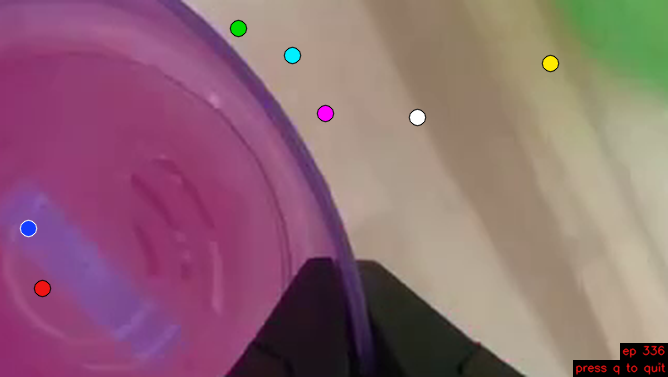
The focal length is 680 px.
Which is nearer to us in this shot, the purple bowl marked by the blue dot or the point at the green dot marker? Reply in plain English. The purple bowl marked by the blue dot is the nearer one.
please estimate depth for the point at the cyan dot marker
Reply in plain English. I'd say 20.6 cm.
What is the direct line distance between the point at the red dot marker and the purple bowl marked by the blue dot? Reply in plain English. 1.4 cm
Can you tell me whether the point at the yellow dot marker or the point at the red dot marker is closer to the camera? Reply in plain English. Closer: the point at the red dot marker
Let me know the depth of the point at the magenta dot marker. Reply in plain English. I'd say 21.0 cm.
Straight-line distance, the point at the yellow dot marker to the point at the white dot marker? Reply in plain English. Estimated: 4.6 cm.
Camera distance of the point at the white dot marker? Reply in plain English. Maybe 21.4 cm.
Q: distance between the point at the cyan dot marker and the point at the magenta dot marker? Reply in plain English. Straight line: 2.1 cm.
